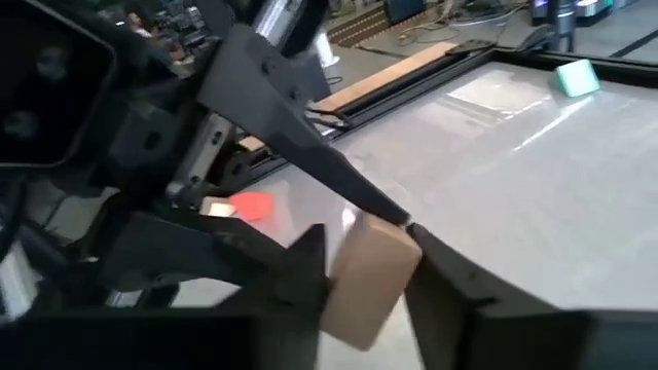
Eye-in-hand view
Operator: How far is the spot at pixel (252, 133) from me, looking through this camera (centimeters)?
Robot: 10.9 cm
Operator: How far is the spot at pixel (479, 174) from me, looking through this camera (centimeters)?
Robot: 34.6 cm
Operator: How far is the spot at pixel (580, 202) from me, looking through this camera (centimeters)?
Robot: 27.6 cm
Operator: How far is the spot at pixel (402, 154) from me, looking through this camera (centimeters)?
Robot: 42.4 cm
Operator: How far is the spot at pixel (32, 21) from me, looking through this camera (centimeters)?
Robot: 8.6 cm
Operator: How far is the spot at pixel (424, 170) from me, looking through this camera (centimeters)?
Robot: 38.4 cm
